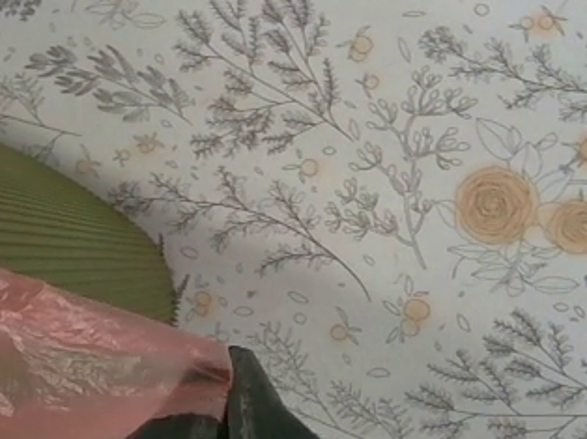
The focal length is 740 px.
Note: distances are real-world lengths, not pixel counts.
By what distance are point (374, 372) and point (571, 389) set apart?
0.10 meters

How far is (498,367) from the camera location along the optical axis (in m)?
0.38

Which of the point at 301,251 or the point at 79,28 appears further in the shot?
the point at 79,28

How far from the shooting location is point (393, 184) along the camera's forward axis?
1.283 ft

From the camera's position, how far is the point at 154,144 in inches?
16.51

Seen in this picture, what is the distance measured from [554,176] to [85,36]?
0.888 ft

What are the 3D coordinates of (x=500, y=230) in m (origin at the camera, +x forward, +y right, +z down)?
(0.380, 0.103, 0.006)

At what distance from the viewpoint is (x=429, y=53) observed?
39.0cm

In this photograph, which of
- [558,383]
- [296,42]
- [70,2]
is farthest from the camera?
[70,2]

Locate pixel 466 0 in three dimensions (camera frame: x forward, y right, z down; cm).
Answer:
(38.7, 8.6, -11.0)

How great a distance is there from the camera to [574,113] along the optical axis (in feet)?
1.23

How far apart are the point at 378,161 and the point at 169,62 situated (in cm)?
13.1

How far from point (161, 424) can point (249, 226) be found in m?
0.31

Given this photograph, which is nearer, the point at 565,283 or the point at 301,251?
the point at 565,283

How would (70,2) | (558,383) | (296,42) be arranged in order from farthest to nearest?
(70,2) → (296,42) → (558,383)

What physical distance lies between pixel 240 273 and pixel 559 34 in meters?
0.20

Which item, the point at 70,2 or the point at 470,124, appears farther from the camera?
the point at 70,2

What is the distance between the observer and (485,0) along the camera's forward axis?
38.5 cm

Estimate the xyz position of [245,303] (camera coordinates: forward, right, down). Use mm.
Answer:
(405, -27, 47)

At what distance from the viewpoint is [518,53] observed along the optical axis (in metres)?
0.38

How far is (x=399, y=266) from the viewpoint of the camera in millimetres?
389

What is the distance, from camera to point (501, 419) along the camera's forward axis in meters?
0.38
